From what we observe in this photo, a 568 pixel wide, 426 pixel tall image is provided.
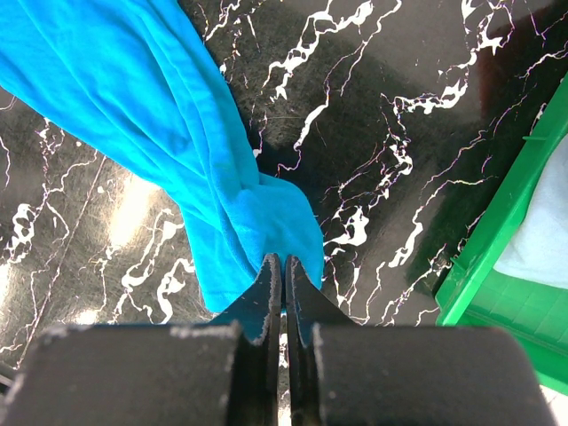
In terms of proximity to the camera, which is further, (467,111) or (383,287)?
(383,287)

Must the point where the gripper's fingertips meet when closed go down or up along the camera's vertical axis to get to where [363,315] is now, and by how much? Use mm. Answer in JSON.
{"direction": "down", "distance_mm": 84}

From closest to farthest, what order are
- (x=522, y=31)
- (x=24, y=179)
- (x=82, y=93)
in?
(x=522, y=31), (x=82, y=93), (x=24, y=179)

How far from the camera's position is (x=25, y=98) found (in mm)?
326

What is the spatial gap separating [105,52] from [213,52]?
99 mm

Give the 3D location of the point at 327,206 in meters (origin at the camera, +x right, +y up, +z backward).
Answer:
(0.038, 0.010, -0.339)

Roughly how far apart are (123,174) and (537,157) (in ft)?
1.20

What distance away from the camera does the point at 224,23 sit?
30.7cm

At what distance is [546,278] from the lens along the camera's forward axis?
11.84 inches

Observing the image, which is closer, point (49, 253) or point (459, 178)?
point (459, 178)

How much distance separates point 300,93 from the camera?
0.32 meters

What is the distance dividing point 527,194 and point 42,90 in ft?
1.42

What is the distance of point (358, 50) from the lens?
0.30 meters

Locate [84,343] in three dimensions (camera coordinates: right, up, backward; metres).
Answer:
(-0.019, -0.012, -0.033)

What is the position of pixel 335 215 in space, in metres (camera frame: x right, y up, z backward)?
(0.047, 0.002, -0.341)

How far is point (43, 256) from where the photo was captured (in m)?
0.37

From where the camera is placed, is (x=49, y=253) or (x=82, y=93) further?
(x=49, y=253)

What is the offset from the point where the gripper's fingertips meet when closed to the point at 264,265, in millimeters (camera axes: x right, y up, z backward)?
(-6, 2, 22)

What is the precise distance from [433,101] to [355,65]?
0.254 ft

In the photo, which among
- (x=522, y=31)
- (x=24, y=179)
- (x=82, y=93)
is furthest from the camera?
(x=24, y=179)

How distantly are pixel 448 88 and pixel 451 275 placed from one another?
174 millimetres

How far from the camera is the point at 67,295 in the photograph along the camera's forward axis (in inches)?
15.10

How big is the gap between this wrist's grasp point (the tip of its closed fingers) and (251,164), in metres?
0.17

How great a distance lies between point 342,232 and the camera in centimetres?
34.4

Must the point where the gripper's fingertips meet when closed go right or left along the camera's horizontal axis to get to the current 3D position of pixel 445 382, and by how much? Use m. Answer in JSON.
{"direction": "right", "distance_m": 0.016}

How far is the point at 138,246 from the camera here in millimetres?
363

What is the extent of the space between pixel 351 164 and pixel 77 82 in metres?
0.27
